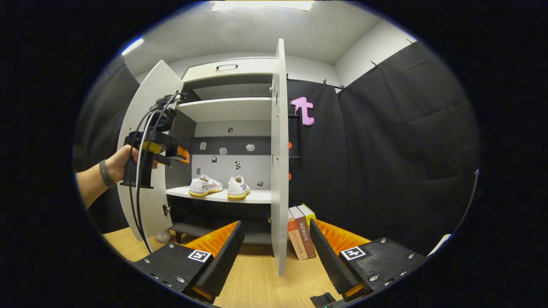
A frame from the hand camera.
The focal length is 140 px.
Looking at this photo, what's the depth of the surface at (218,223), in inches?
22.1 inches
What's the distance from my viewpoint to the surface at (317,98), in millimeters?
1046 millimeters
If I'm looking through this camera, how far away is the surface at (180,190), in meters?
0.529 meters
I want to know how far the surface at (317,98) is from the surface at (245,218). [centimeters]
116.8 centimeters
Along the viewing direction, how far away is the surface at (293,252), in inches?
20.1 inches
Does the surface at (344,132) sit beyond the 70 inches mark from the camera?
No
